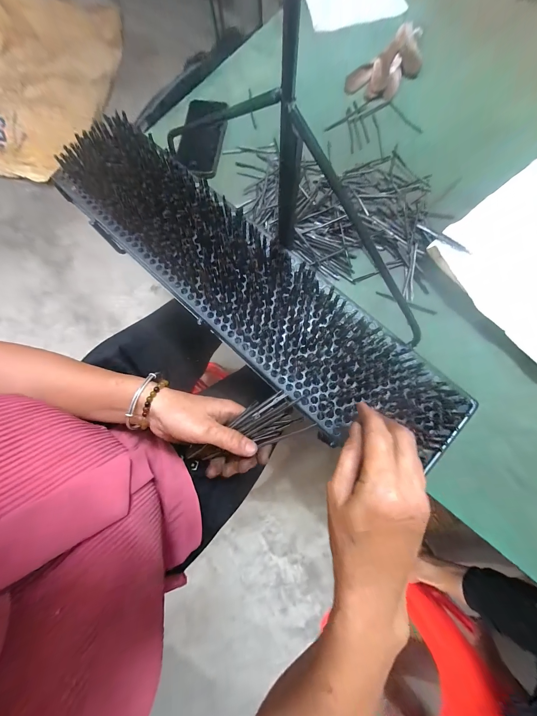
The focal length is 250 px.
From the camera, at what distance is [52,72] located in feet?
4.63

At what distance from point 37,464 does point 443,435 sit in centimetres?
40.4

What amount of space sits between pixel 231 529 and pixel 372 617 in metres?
0.84

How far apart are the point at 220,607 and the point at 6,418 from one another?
3.492ft

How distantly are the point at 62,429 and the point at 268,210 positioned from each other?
1.380 feet

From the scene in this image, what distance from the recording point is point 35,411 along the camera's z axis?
0.24m

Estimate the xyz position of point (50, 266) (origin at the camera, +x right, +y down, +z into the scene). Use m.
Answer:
(-1.023, -0.428, 1.162)

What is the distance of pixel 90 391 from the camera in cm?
26.0

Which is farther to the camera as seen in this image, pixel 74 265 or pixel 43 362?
pixel 74 265

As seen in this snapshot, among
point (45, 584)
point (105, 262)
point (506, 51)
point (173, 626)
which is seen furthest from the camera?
point (105, 262)

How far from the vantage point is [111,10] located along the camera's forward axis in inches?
62.62

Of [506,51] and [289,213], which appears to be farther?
[506,51]

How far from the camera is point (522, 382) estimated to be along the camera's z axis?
36.7 centimetres

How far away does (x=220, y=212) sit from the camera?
0.987ft

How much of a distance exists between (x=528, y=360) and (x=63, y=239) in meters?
1.69

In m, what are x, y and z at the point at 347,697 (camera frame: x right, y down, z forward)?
(0.051, 0.217, 0.159)

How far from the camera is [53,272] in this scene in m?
1.17

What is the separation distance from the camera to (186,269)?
0.31 metres

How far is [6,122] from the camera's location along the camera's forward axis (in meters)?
1.37

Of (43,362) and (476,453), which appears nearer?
(43,362)

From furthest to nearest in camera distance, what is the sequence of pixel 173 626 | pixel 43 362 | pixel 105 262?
pixel 105 262, pixel 173 626, pixel 43 362

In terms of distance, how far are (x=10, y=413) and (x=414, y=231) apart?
1.860 ft

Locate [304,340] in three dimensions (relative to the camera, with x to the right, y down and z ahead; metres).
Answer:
(0.042, -0.021, 0.294)
